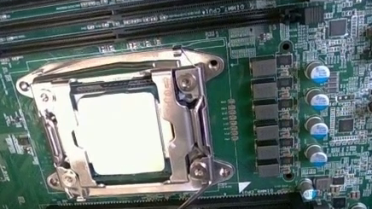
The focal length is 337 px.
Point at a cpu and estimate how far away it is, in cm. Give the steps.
Position in the image: (120, 132)
Opposite edges: (76, 137), (161, 131)
Apparent span = √((161 − 76)² + (137 − 131)²) = 85 px
Actual span ≈ 4.4 cm
Distance = focal length × actual span ÷ apparent span = 337 × 4.4 ÷ 85 = 17.4 cm
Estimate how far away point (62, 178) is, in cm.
18.1
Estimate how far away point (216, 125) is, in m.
0.167
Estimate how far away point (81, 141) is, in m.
0.171
